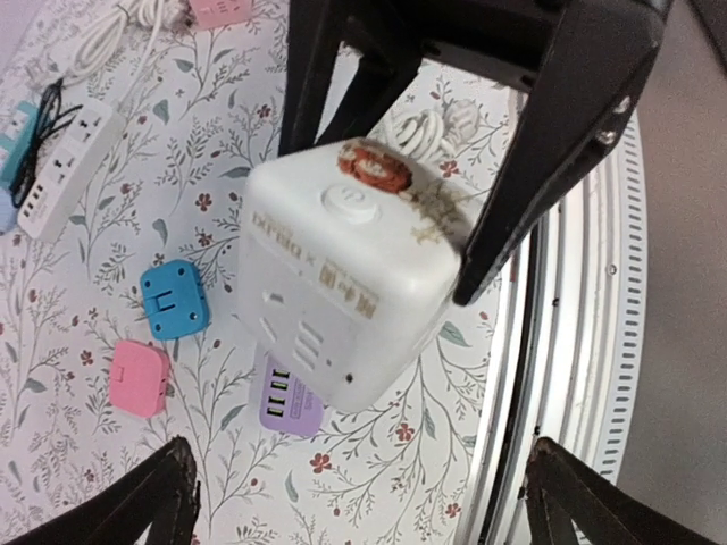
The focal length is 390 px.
- the white cube adapter seen at (341, 283) from fingertips, gripper axes: 0.5cm left, 4.8cm up and 1.3cm forward.
